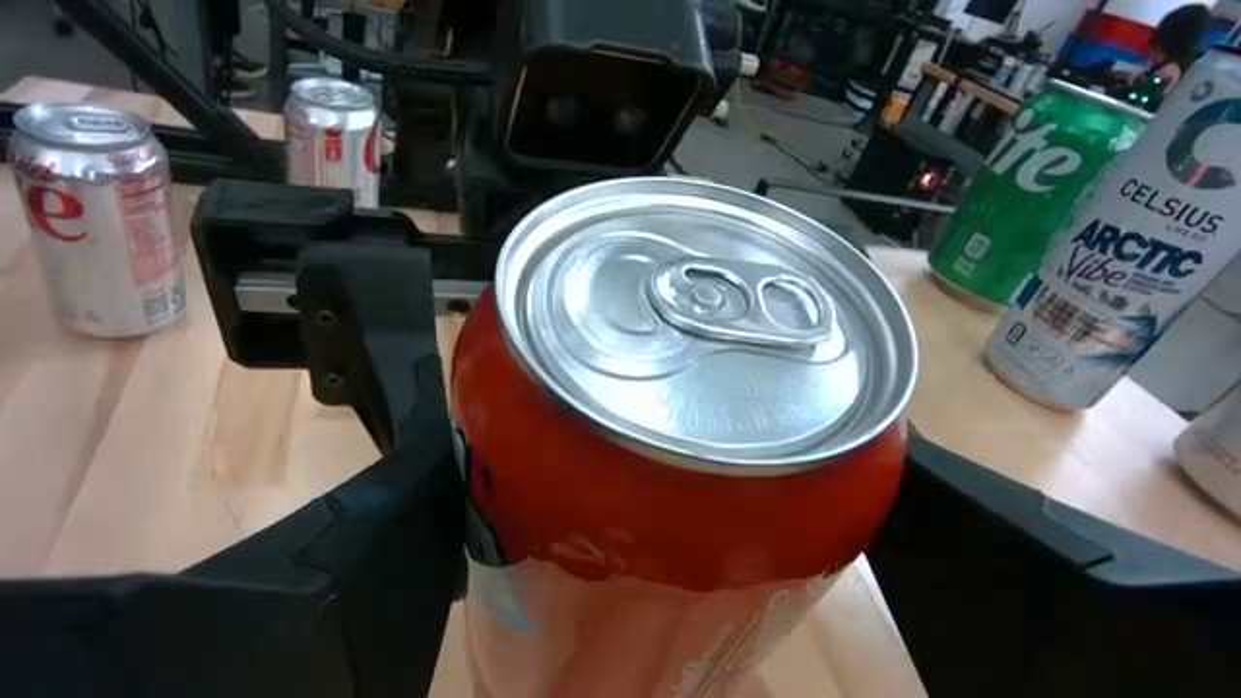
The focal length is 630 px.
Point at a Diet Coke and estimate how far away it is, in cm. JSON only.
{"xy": [330, 107], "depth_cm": 43.1}
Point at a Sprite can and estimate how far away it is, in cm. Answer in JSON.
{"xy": [1075, 126], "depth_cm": 31.9}
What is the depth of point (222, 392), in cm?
36.3
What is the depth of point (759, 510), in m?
0.065
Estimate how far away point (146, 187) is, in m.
0.334
